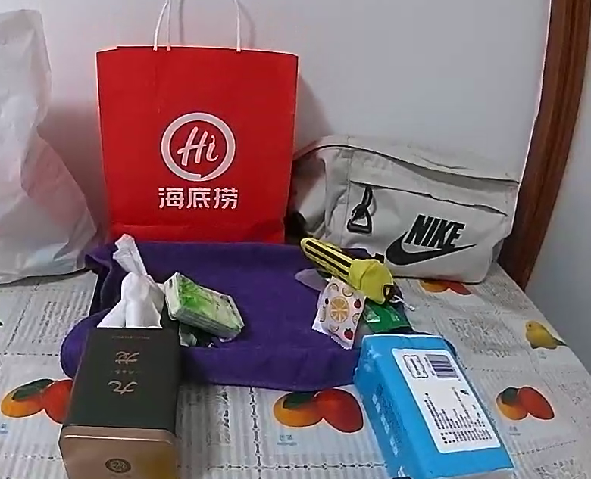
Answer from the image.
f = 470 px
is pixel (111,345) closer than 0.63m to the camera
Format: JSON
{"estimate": true}
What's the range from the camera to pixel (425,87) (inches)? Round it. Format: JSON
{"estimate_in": 28}
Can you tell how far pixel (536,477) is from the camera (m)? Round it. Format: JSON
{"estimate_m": 0.36}
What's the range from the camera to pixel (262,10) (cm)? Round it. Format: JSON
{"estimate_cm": 60}
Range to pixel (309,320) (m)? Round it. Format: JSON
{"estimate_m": 0.51}
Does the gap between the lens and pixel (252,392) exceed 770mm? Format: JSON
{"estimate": false}
